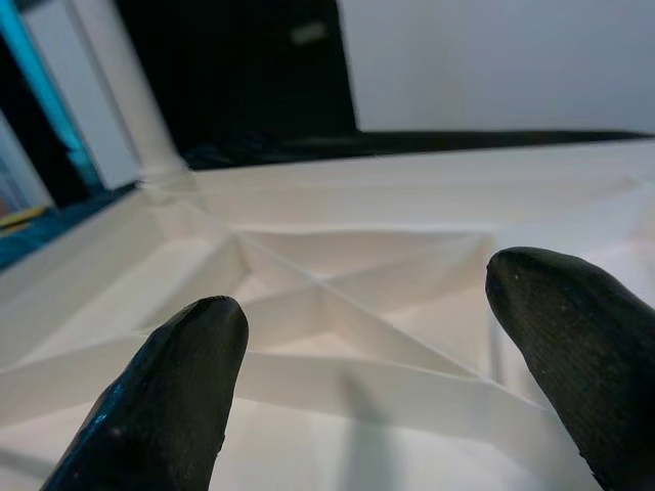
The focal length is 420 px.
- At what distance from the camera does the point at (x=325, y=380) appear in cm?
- 18.1cm
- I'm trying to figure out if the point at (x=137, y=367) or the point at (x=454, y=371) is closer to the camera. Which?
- the point at (x=137, y=367)
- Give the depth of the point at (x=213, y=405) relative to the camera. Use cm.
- 8.0cm
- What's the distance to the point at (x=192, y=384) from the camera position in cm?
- 7.3cm
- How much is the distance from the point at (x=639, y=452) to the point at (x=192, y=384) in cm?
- 7.1cm
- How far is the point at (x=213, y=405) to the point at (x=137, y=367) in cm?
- 1.8cm
